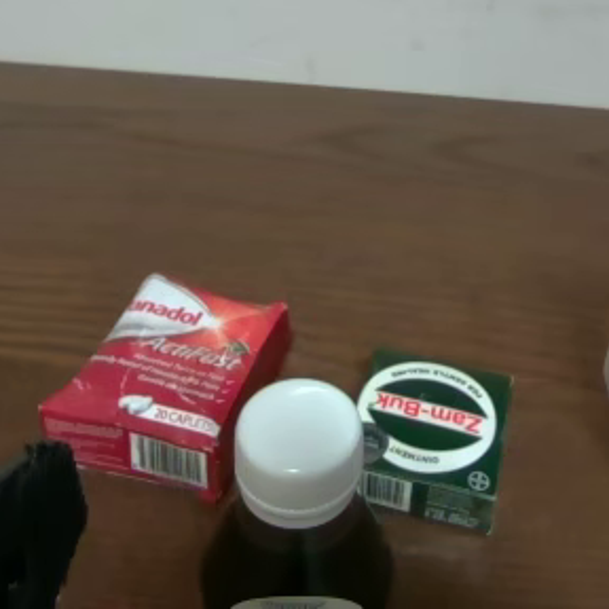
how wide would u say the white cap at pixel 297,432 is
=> Around 1.1 inches, I'd say.
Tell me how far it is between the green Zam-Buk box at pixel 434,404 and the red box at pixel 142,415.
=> Close to 4.4 inches.
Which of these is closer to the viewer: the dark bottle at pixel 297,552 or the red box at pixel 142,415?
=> The dark bottle is closer to the camera.
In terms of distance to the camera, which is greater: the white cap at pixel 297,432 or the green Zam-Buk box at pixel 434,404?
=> It would be the green Zam-Buk box.
